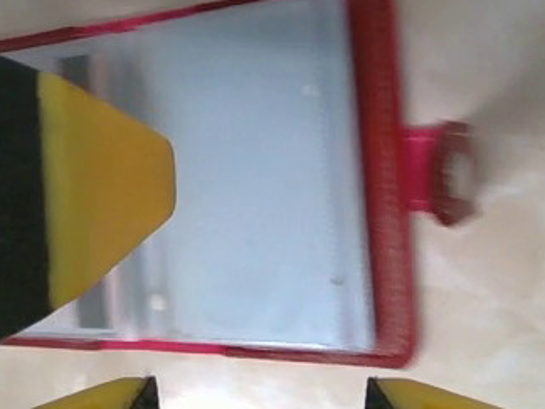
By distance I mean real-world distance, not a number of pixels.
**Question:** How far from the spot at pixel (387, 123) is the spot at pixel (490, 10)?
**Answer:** 3.8 centimeters

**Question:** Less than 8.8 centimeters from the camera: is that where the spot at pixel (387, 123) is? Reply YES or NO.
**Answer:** NO

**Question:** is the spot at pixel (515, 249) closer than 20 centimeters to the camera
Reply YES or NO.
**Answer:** YES

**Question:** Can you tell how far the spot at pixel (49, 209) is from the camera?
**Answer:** 9.7 centimeters

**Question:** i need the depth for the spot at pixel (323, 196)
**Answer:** 17.3 centimeters

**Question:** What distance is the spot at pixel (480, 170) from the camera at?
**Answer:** 16.9 centimeters

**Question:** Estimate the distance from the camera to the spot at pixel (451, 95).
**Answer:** 16.9 centimeters

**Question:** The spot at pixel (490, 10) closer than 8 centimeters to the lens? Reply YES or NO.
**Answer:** NO

